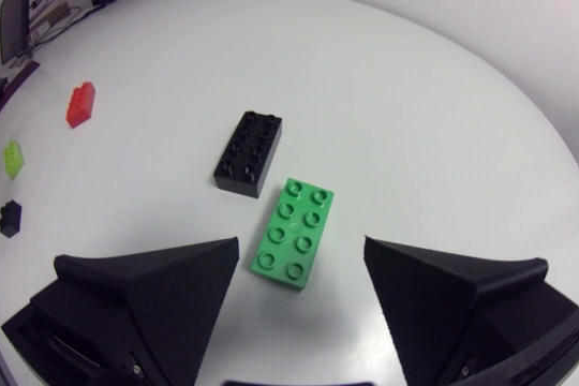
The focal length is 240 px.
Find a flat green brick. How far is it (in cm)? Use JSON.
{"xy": [294, 233], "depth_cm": 13.7}
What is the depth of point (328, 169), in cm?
18.6
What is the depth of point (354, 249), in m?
0.155
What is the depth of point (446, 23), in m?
0.398
